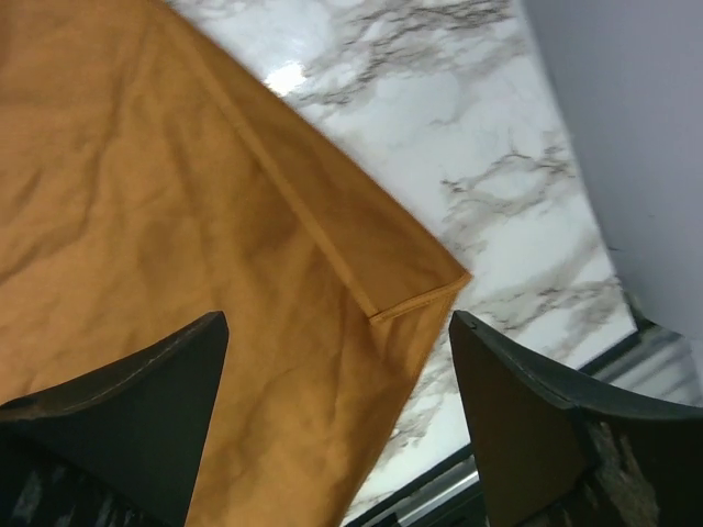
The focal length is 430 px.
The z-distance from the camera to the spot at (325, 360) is 30.3 centimeters.
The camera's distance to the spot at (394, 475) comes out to 34.7 centimeters.
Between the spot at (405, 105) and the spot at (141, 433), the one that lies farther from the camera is the spot at (405, 105).
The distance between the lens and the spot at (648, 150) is 26.4 centimeters.
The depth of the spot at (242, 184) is 26.0 centimeters.
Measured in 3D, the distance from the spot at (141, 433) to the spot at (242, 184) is 19.2 centimeters.
